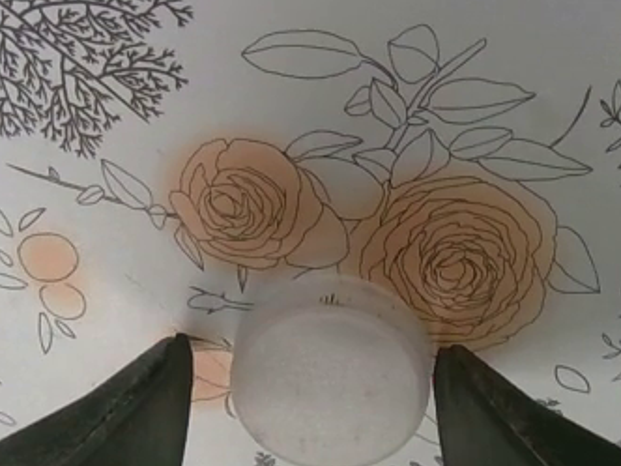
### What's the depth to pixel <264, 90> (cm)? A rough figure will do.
From the lens, pixel <264, 90> is about 13 cm away.

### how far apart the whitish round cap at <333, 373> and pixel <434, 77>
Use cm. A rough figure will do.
Between the whitish round cap at <333, 373> and pixel <434, 77>, the distance is 6 cm.

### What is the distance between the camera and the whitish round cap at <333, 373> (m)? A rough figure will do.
Measured from the camera, the whitish round cap at <333, 373> is 0.14 m away.

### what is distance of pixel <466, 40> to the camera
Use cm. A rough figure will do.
Pixel <466, 40> appears at a camera distance of 12 cm.

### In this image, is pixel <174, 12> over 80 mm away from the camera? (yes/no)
yes

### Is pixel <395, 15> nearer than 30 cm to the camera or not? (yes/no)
yes

